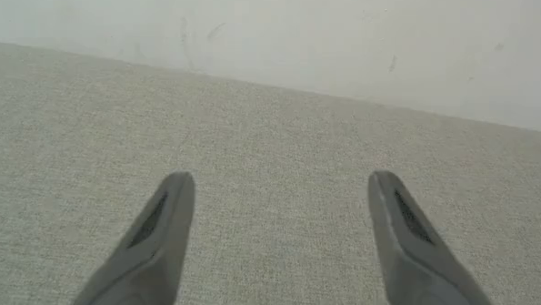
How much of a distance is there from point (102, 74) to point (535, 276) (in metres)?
0.372

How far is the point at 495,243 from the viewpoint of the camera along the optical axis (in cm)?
27.5

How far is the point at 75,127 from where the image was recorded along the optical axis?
0.324 metres

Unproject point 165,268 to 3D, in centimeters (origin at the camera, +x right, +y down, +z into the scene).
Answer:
(-1.8, 2.0, 8.1)

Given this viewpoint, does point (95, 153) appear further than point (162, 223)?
Yes

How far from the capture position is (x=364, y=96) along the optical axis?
23.68 inches

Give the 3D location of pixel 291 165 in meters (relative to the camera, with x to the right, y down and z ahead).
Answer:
(0.014, 0.009, 0.316)

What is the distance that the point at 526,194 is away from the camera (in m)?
0.328

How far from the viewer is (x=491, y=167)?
1.161ft

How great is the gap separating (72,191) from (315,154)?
0.532ft

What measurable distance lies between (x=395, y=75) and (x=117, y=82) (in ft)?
1.153

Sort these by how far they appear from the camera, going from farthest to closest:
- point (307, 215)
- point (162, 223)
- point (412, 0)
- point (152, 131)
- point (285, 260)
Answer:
point (412, 0) > point (152, 131) > point (307, 215) > point (285, 260) > point (162, 223)

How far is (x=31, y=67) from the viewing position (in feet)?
1.328

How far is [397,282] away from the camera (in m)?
0.083

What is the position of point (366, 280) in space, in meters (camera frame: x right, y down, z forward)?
(0.050, 0.067, 0.237)

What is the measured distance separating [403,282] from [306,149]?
25.7 cm

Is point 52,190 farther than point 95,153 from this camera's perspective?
No

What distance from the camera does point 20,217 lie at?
0.246m

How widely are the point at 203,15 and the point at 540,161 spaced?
1.326 feet

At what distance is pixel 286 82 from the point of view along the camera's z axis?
1.956 feet

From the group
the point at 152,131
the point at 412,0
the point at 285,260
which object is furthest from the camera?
the point at 412,0

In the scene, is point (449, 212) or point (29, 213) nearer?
point (29, 213)

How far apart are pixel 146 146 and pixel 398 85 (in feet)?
1.264
